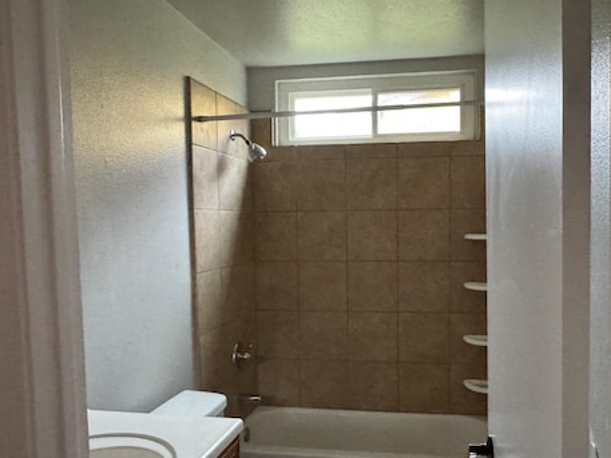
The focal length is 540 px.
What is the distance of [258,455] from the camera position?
8.97ft

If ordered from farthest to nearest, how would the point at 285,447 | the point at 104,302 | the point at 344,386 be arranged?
the point at 344,386 > the point at 285,447 > the point at 104,302

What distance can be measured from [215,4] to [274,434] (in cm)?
234

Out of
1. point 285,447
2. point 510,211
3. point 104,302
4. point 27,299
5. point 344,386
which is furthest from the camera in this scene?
point 344,386

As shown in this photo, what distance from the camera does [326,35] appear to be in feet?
9.09

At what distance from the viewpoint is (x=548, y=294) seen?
2.71 feet

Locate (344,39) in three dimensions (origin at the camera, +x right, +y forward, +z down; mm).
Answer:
(203, 2822, -972)

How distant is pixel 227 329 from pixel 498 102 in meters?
2.07

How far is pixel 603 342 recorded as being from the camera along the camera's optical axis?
0.71m

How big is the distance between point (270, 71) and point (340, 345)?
173cm

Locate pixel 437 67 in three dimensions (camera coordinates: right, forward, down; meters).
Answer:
(0.77, 3.15, -0.94)

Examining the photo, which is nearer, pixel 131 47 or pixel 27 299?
pixel 27 299

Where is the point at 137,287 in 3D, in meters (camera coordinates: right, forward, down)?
(-0.64, 2.11, 0.23)

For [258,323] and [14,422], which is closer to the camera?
[14,422]

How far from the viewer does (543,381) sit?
858 mm

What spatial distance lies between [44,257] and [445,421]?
290cm

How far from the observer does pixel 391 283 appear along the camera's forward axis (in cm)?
322

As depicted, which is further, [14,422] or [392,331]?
[392,331]

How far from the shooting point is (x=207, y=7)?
2.43 metres

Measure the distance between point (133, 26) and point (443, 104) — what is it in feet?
4.23

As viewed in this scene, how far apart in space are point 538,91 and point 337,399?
2.75 metres

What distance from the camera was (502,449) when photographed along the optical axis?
47.7 inches

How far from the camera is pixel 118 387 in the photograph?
1.95 metres
